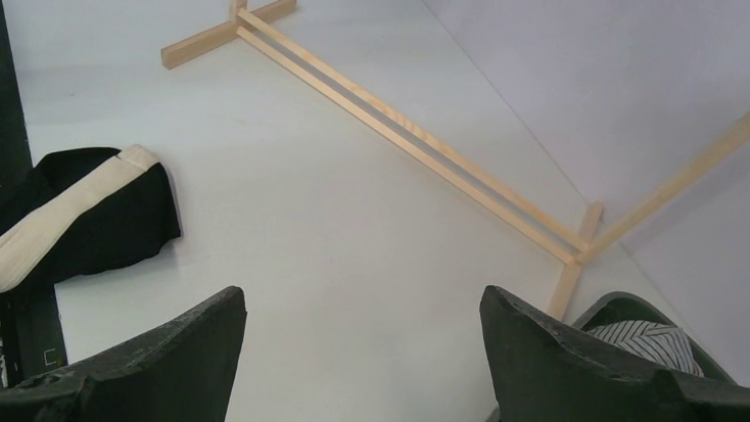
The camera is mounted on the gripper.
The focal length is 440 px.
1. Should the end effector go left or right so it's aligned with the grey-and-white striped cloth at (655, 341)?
right
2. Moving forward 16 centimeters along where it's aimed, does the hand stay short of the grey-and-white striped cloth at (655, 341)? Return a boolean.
false
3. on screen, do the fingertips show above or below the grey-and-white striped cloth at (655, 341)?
above
